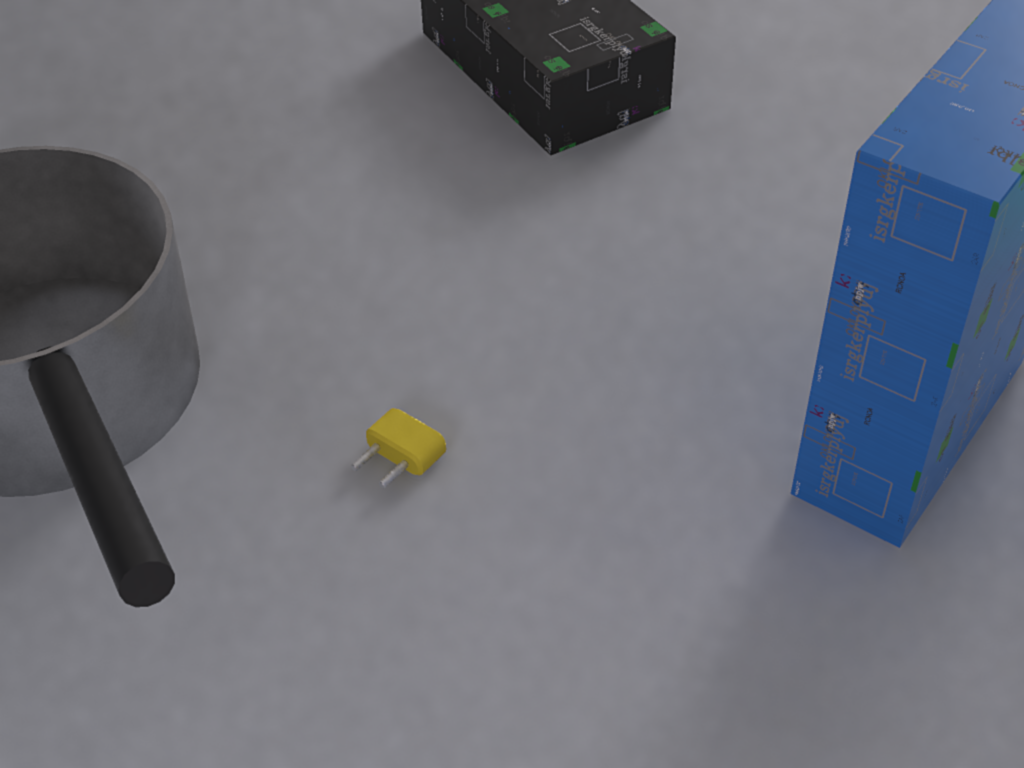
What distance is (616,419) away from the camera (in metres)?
0.761

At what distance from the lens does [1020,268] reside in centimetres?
64.6

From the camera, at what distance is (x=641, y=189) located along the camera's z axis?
2.934 feet

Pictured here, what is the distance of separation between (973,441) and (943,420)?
4.35 inches

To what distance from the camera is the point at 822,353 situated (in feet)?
2.128

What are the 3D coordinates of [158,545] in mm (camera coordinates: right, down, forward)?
(-138, 63, 560)

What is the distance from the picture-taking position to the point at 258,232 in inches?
34.32

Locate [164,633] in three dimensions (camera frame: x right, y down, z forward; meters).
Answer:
(-0.163, 0.117, 0.672)

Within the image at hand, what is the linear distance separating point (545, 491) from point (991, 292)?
24.0cm

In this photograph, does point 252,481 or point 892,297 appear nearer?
point 892,297

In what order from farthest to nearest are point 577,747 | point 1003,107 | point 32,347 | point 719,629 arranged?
point 32,347 → point 719,629 → point 577,747 → point 1003,107

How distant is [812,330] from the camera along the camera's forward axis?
0.805 m

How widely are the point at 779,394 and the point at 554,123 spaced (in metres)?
0.244

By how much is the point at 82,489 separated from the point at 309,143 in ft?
1.308

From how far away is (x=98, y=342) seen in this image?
682 millimetres

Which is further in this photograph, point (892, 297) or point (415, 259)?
point (415, 259)

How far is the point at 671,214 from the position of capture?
2.877 feet
